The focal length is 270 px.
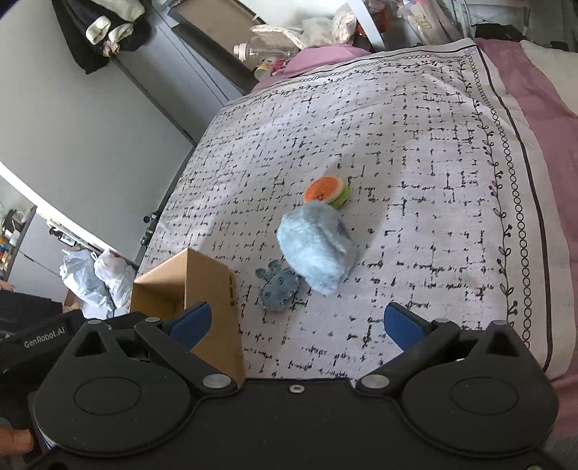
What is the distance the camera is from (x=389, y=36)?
0.77m

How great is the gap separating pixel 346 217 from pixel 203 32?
85.5 centimetres

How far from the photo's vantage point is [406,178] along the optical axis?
331 mm

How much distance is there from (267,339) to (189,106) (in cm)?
163.1

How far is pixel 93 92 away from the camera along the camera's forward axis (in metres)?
1.05

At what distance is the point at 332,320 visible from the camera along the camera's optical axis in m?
0.29

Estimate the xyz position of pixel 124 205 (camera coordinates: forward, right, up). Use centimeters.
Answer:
(134.5, -101.7, 19.1)

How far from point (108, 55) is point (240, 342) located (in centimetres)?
159.3

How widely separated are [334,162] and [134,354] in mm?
384

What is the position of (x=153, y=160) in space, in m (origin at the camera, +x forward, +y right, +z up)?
(1.510, -0.924, 0.497)

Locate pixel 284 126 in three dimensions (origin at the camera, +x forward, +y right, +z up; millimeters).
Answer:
(555, -28, 244)

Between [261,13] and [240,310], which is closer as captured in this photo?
[240,310]

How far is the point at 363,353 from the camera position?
25.7 cm

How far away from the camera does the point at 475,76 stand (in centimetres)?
37.0

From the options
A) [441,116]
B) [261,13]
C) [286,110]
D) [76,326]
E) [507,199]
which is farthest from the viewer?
[261,13]

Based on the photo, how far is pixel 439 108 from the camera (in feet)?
1.21

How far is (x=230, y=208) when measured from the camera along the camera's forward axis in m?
0.49

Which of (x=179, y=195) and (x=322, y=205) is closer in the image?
(x=322, y=205)

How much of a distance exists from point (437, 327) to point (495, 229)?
244 mm

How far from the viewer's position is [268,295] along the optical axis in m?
0.33

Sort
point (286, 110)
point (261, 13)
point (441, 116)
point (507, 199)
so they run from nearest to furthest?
point (507, 199) < point (441, 116) < point (286, 110) < point (261, 13)

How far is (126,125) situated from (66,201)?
1.976 ft

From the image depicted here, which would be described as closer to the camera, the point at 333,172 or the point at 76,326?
the point at 76,326
